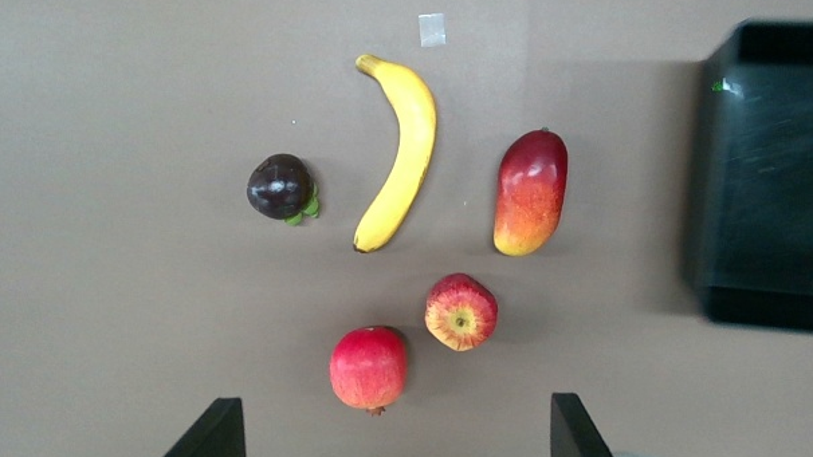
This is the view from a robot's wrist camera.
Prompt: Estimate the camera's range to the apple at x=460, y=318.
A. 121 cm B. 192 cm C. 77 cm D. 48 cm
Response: D

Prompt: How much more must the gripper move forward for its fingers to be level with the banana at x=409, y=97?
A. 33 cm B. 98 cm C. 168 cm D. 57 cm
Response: A

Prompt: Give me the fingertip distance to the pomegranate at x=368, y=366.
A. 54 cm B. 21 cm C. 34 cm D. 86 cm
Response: C

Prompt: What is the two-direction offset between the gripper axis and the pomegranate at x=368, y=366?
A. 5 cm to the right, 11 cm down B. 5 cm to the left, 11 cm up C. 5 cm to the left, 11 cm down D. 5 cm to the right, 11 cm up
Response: C

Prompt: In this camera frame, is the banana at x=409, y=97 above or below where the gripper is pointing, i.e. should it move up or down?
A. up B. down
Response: A

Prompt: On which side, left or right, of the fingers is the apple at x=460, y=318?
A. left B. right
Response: B

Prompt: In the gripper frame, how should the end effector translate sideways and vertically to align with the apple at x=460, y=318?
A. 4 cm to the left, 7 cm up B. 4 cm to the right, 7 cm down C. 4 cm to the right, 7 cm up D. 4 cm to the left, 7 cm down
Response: B

